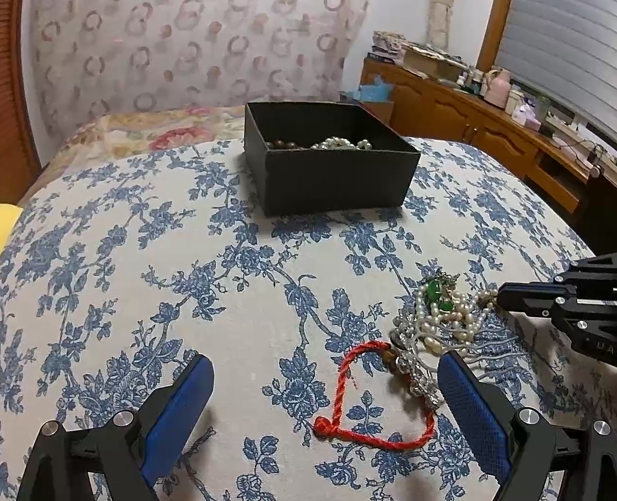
<question>What's the depth to the spot at <501, 110>? Tell me briefly.</question>
<answer>Depth: 1284mm.</answer>
<question>What's the depth to the spot at <315, 55>? Tell me briefly.</question>
<answer>Depth: 1784mm.</answer>
<question>What's the depth to the spot at <385, 229>? Tell me briefly.</question>
<answer>Depth: 235mm.</answer>
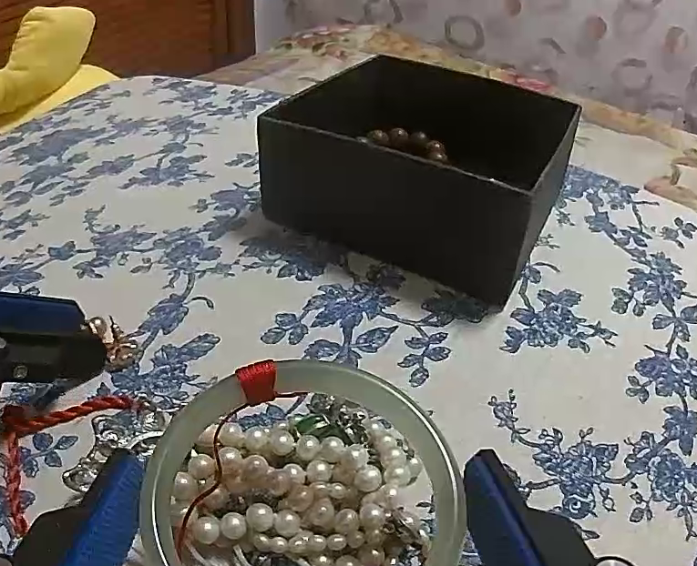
<question>What's the depth to the spot at <526, 28>? Tell me briefly.</question>
<answer>Depth: 1854mm.</answer>
<question>What's the depth to the spot at <599, 126>? Tell me briefly.</question>
<answer>Depth: 1156mm.</answer>
<question>What's the depth to the spot at <139, 297>? Tell me briefly.</question>
<answer>Depth: 234mm.</answer>
